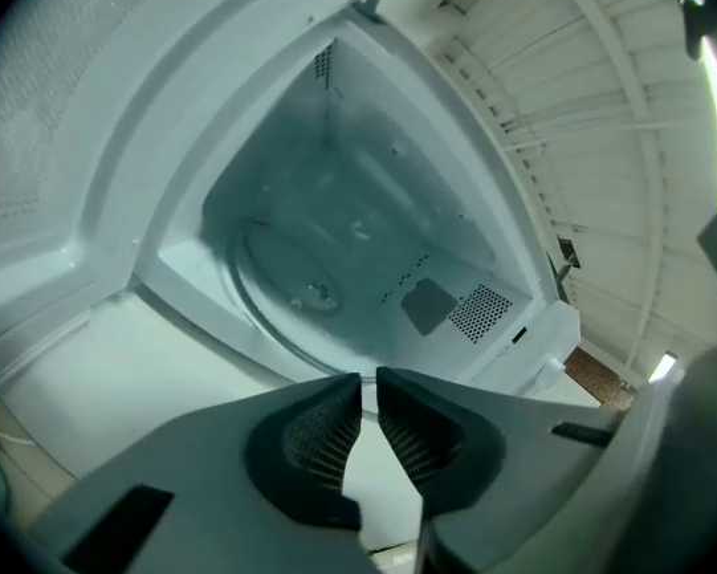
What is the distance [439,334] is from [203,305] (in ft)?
0.858

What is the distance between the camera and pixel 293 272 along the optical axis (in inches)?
10.17

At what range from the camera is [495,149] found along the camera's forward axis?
0.106 metres

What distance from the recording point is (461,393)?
6.9cm

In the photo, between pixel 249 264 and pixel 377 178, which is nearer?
pixel 249 264

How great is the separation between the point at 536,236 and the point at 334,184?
31.1 cm

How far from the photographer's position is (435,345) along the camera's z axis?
0.252 m

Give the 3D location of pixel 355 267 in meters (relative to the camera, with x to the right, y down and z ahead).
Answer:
(-0.005, -0.040, 0.397)

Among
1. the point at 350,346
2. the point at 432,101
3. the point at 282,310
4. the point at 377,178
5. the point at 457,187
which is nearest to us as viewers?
the point at 432,101

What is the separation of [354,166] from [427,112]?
0.822 feet

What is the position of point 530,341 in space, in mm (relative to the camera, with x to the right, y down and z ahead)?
(205, 68, 190)

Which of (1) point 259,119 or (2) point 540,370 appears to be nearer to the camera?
(1) point 259,119

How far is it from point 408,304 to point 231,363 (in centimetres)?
28.4

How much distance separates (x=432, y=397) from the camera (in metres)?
0.069

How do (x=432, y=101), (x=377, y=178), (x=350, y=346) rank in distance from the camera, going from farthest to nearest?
(x=377, y=178), (x=350, y=346), (x=432, y=101)

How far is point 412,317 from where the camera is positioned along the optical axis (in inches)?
12.61

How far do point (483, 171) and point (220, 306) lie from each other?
0.201 meters

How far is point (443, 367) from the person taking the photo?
0.728ft

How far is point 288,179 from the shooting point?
0.305 meters

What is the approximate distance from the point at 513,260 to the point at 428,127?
0.447 feet

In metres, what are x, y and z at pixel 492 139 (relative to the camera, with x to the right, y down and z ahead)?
(0.094, -0.103, 0.103)

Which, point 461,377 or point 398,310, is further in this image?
point 398,310

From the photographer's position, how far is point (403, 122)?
0.384ft
